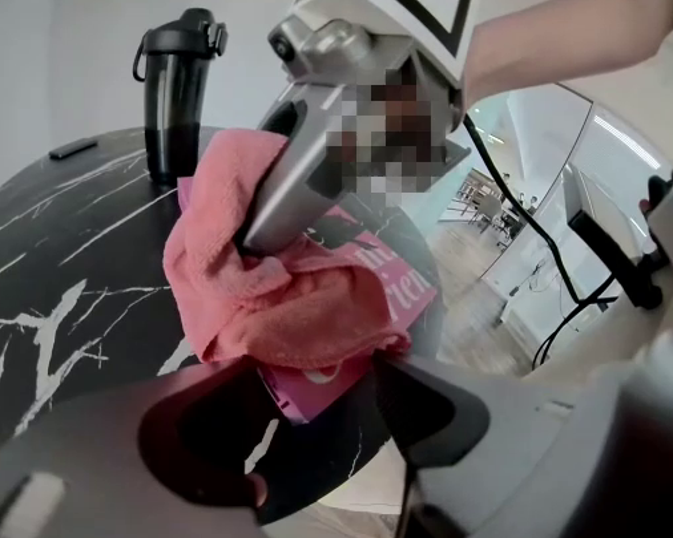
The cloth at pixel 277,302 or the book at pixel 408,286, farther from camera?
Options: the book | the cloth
the book

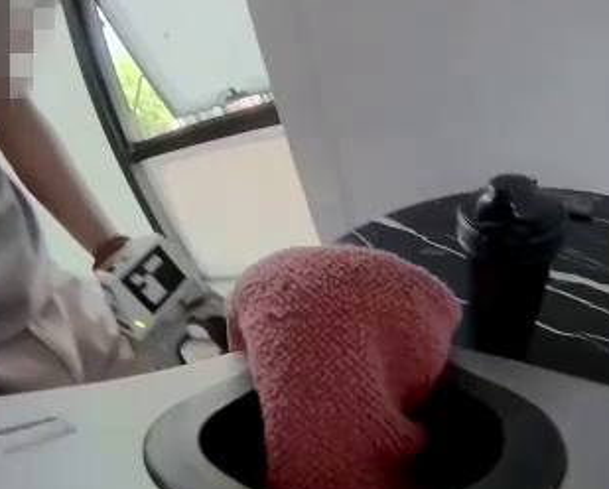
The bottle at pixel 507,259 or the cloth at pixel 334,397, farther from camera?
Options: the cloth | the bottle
the bottle

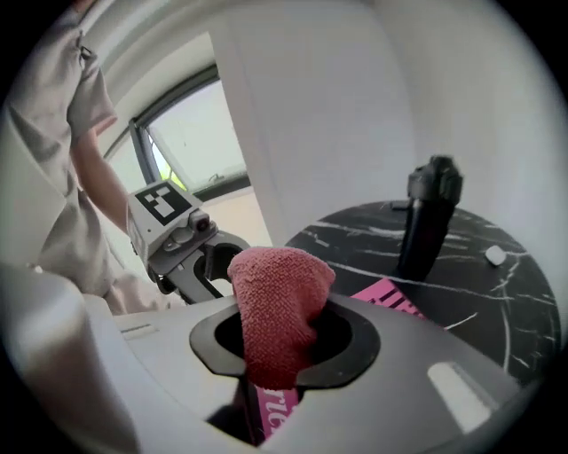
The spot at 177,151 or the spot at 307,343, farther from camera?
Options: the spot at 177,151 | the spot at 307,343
the spot at 177,151

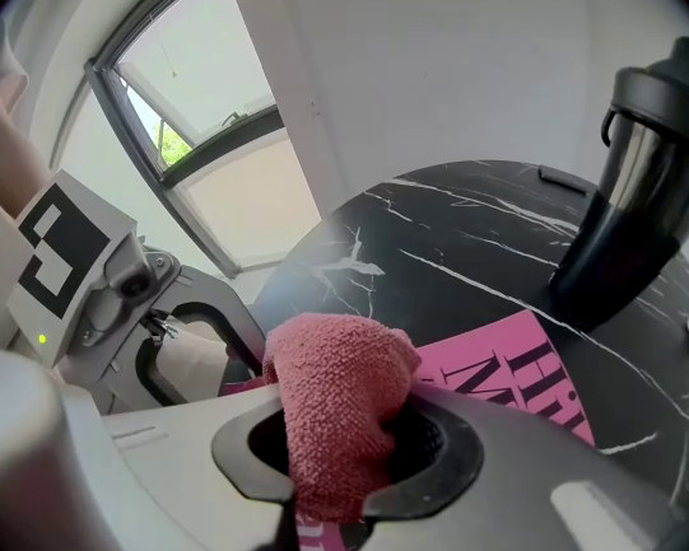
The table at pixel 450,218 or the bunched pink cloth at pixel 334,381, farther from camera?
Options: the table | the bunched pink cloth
the table

